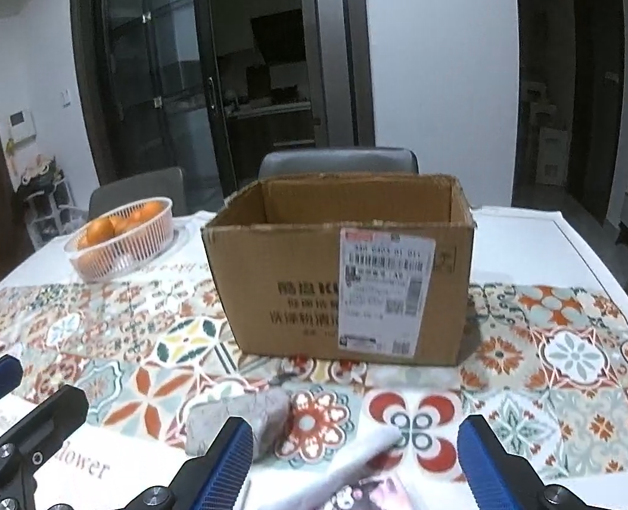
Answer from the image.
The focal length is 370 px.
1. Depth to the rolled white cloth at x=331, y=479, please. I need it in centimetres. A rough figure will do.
21 cm
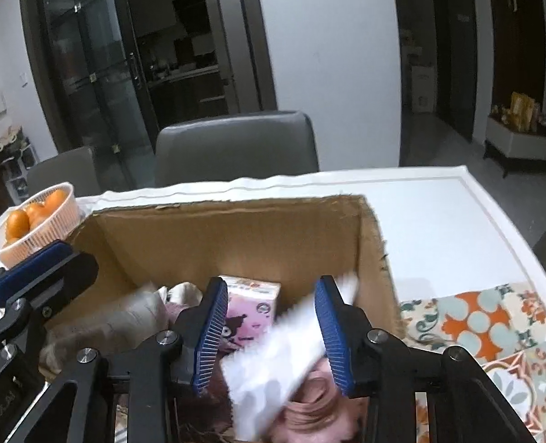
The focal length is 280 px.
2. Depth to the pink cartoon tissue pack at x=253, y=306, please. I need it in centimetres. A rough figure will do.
21 cm
